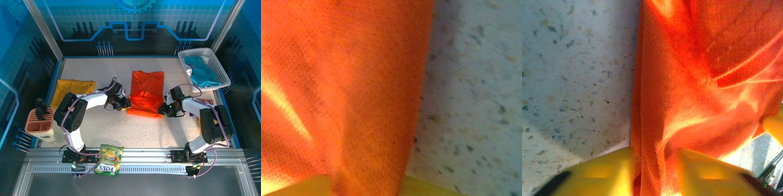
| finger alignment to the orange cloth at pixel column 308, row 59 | 1.8 cm left, then 4.2 cm up |
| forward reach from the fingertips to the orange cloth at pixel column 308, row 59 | 1.6 cm |
